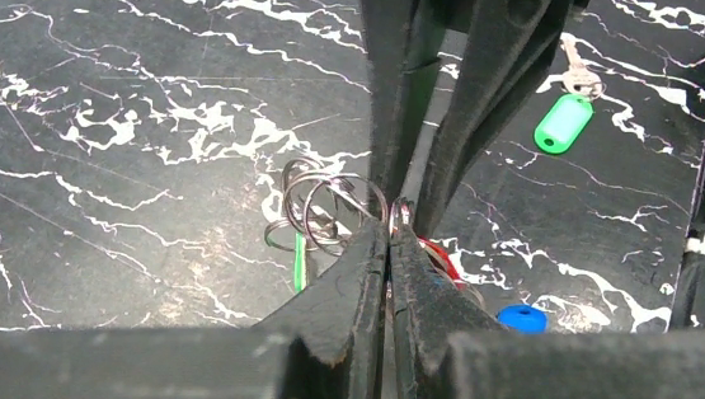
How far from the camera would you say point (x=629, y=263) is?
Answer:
about 28 cm
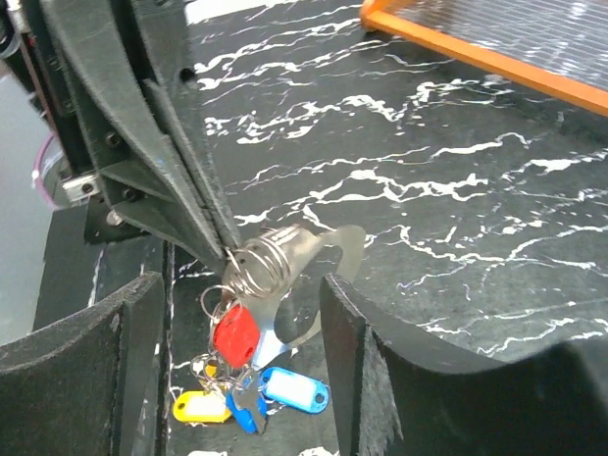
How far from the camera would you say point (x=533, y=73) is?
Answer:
about 43 cm
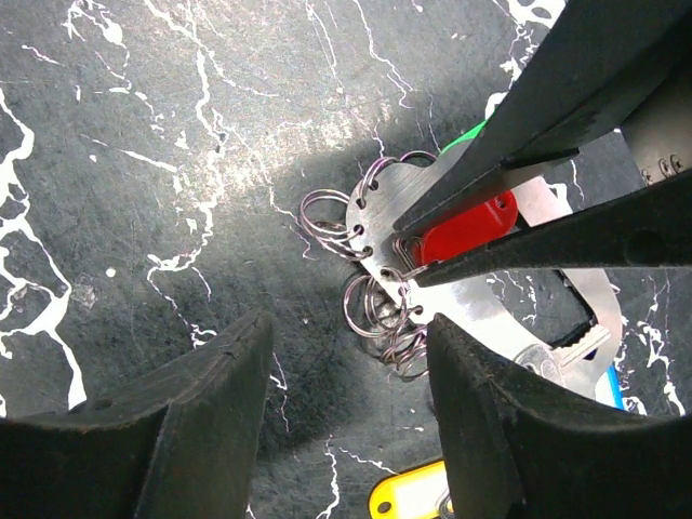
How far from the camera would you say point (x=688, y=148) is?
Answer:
about 11 cm
